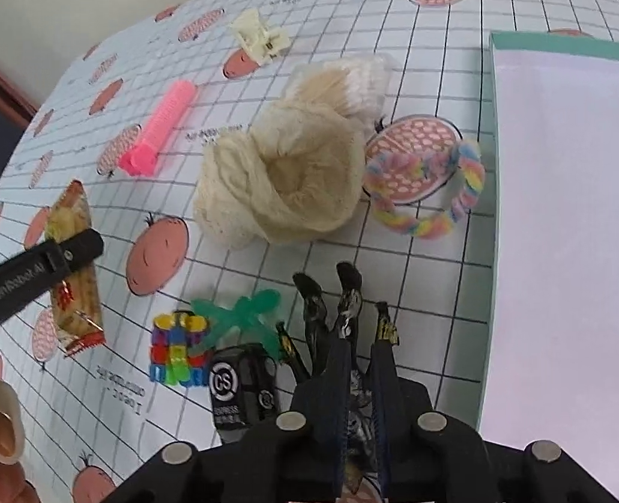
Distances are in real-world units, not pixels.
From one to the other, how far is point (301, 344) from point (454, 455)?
141 millimetres

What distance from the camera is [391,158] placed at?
19.4 centimetres

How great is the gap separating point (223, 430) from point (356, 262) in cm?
11.5

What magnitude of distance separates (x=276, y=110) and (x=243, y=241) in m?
0.083

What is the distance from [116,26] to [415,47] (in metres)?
0.727

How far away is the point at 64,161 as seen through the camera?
1.456 feet

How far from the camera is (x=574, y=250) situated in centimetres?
15.4

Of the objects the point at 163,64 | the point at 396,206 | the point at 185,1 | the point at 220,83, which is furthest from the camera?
the point at 185,1

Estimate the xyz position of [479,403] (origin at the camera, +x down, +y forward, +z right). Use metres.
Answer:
(0.069, 0.144, 0.075)

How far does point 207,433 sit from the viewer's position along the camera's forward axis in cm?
19.9

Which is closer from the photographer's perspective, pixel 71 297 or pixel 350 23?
pixel 71 297

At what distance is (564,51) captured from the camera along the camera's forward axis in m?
0.180

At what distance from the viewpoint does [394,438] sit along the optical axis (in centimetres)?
7.1

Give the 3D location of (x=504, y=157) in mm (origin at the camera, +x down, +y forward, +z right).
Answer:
(-55, 188, 112)

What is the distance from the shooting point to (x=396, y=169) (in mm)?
197

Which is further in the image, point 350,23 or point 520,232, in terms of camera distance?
point 350,23

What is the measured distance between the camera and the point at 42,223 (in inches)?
15.82
